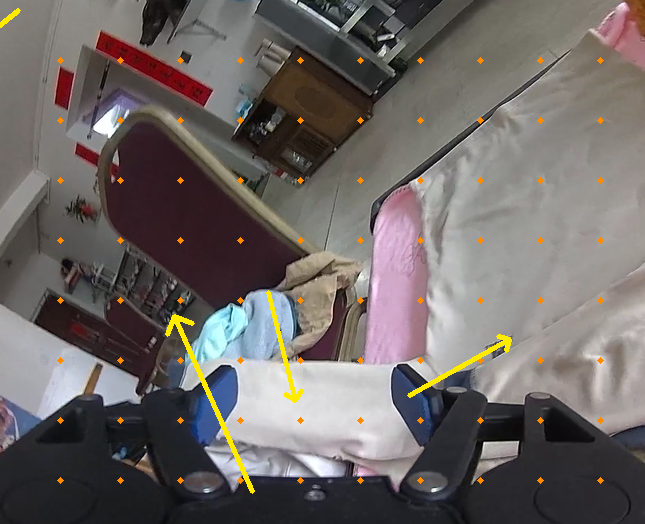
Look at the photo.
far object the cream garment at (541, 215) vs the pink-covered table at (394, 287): pink-covered table
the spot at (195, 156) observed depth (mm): 601
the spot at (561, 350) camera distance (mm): 276
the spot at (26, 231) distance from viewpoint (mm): 3985
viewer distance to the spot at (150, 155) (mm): 625
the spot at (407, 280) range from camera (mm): 521
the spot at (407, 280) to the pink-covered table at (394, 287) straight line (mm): 26
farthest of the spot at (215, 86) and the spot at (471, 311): spot at (215, 86)
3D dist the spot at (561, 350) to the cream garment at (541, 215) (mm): 158
